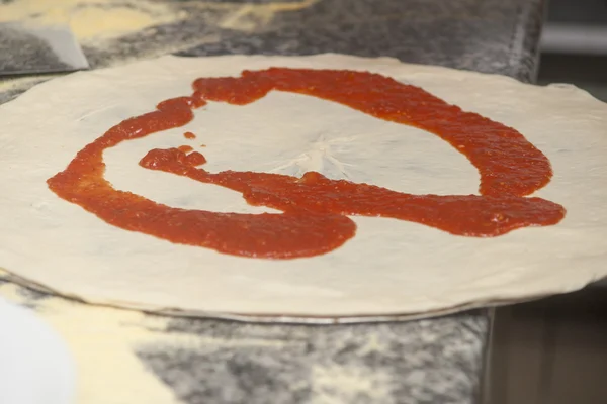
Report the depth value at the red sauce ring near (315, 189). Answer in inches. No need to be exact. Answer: Around 28 in.
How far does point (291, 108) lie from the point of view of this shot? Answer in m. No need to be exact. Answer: The depth is 0.84 m.
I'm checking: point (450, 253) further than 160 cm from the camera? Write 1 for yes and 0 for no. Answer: 0
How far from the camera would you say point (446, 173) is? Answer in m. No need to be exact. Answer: Maybe 0.74 m.
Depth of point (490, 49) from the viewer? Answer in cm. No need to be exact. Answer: Approximately 94 cm.
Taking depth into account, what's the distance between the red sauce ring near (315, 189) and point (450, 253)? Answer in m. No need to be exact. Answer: Somewhere around 0.10 m.
